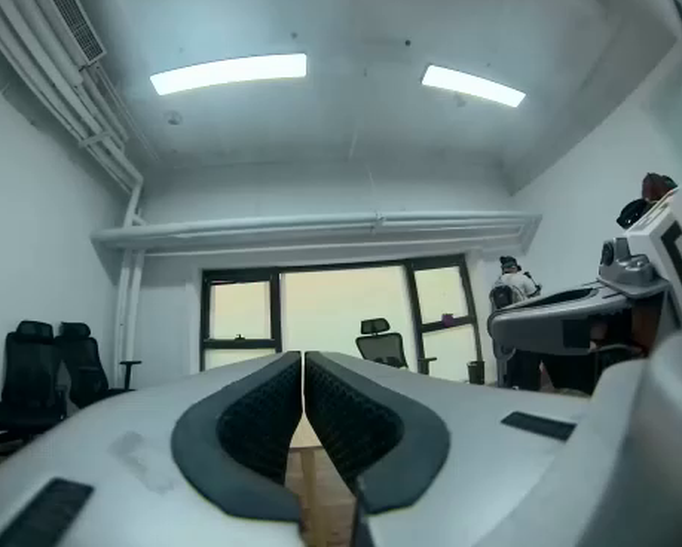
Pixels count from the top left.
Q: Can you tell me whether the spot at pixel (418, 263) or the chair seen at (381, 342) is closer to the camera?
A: the chair seen at (381, 342)
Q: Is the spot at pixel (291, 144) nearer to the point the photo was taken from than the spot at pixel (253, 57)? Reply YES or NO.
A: NO
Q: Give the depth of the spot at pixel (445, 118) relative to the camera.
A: roughly 2.23 metres
